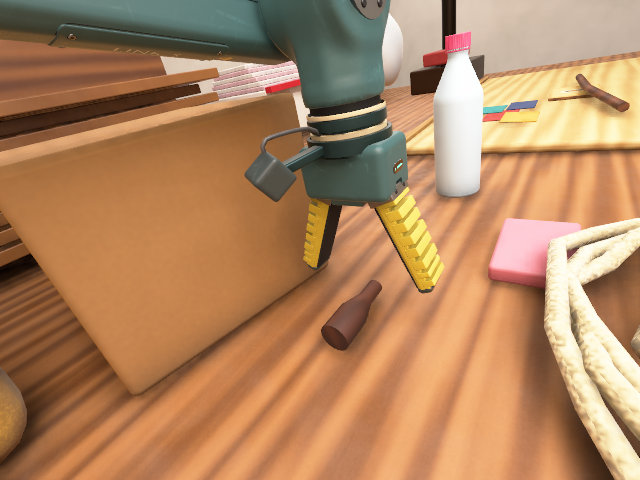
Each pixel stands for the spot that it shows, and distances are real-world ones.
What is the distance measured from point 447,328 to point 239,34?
0.973ft

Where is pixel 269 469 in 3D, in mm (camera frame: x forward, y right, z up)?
(226, -35, -160)

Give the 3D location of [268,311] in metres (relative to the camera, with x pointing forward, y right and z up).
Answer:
(0.380, -0.060, -0.084)

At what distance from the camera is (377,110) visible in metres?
0.24

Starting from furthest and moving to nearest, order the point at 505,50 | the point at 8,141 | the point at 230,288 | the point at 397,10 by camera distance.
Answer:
the point at 397,10 → the point at 505,50 → the point at 8,141 → the point at 230,288

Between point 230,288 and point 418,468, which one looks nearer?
point 418,468

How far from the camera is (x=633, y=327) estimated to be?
269 mm

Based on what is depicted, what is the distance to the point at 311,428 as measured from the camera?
0.25m

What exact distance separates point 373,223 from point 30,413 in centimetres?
46.6

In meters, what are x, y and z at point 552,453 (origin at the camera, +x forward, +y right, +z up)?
(0.202, 0.145, -0.133)

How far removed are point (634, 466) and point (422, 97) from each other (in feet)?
5.80

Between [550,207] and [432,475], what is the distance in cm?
41.5

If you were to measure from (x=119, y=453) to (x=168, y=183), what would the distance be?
221 millimetres

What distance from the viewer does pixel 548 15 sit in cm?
215.1

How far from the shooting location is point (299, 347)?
0.32 meters

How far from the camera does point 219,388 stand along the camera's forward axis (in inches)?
11.64

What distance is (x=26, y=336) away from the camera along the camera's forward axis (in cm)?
43.1

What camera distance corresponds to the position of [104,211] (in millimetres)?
248

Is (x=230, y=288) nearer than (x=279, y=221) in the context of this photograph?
Yes

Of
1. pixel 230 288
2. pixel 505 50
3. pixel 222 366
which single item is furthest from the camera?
pixel 505 50

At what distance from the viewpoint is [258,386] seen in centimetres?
28.9

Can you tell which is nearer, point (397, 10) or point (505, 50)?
point (505, 50)

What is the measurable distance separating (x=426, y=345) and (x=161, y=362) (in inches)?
9.75
